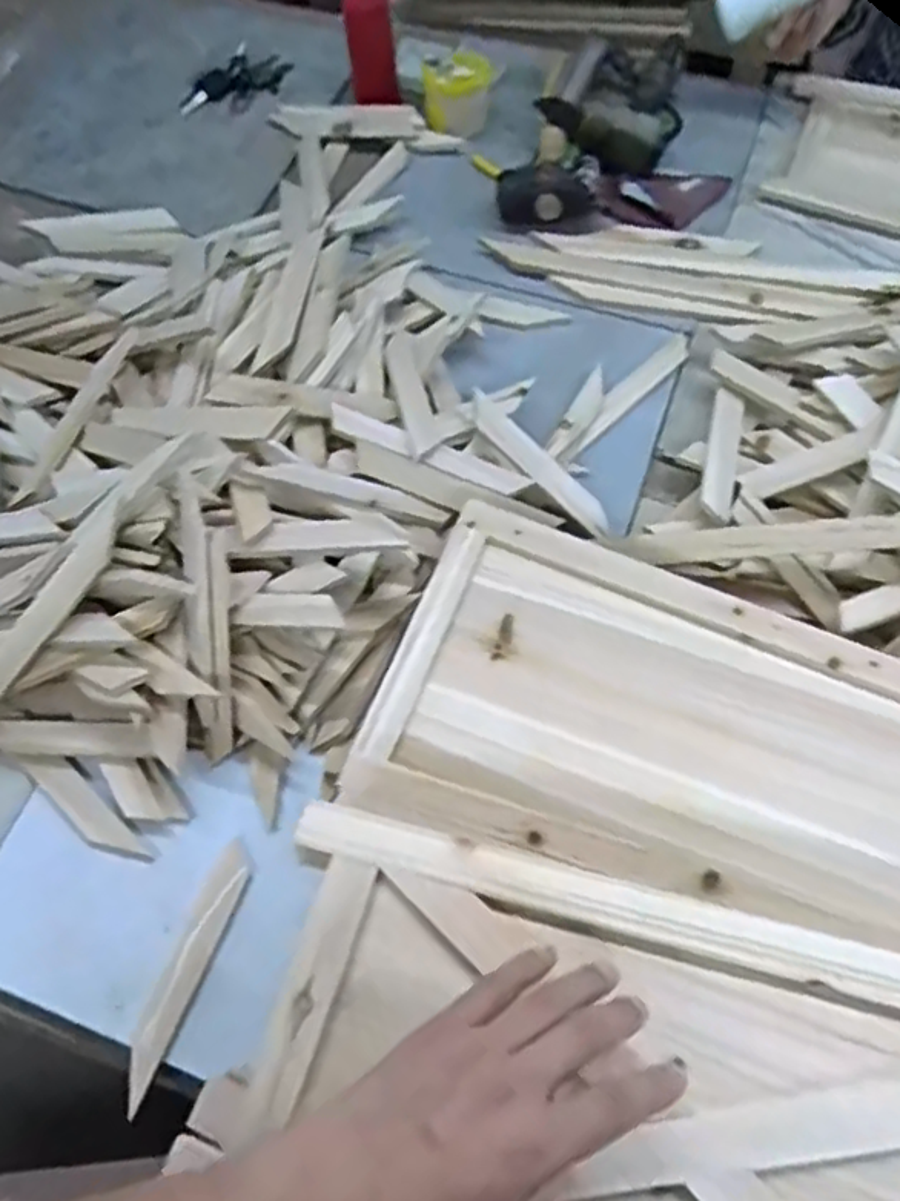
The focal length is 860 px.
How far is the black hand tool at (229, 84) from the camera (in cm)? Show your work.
Opposite edges: (180, 107), (293, 63)
Actual size across the view ≈ 14.9 cm
Apparent size = √((293 − 180)² + (107 − 63)²) = 121 px
Depth = focal length × actual size ÷ apparent size = 860 × 14.9 ÷ 121 = 105.9 cm
